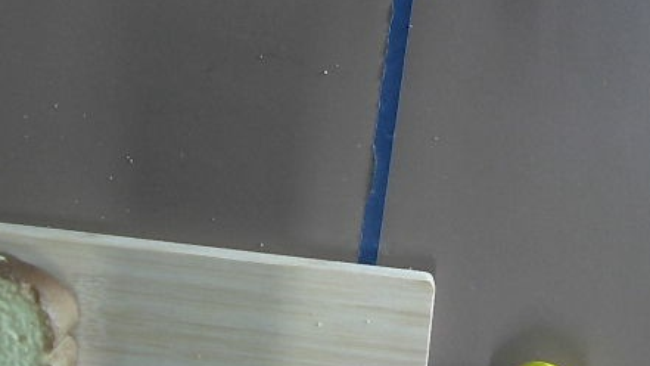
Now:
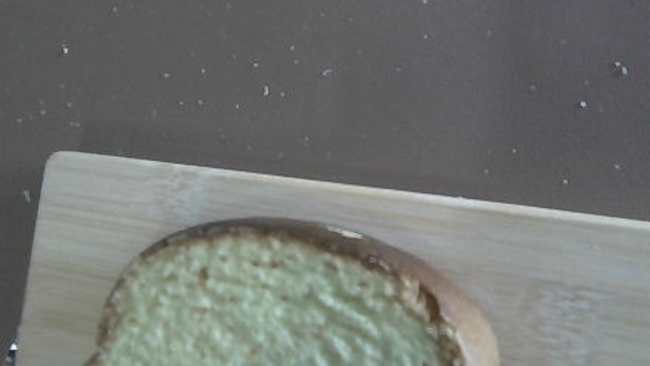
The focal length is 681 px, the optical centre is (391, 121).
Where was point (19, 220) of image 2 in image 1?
out of view
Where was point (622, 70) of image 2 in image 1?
[130, 160]
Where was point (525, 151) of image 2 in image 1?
[81, 202]
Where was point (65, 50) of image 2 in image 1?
out of view
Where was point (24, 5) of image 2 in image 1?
out of view
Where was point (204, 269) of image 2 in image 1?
out of view
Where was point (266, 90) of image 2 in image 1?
out of view
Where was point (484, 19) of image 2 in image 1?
[58, 129]
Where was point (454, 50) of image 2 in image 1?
[43, 145]
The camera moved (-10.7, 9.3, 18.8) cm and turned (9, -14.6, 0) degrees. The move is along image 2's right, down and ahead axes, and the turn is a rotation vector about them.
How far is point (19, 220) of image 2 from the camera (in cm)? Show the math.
In image 1: out of view, so can't triangulate
Depth ≈ 23.9 cm
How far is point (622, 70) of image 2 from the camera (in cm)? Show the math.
In image 1: (130, 160)
Lens distortion: small
Corrected for the turn = (130, 160) rotated by (-9, 14.6, 0) degrees = (312, 264)
Shift in x = 312 - 622 = -310 px
Pixels from centre = 312 - 391 = -79 px
Depth = (focal length × move right - pixels from centre × move ahead) / shift = (681 × (-10.7) - (-79) × 18.8) / (-310) = (-7286.7 - (-1485.2)) / (-310) = -5801.5 / (-310) = 18.7 cm
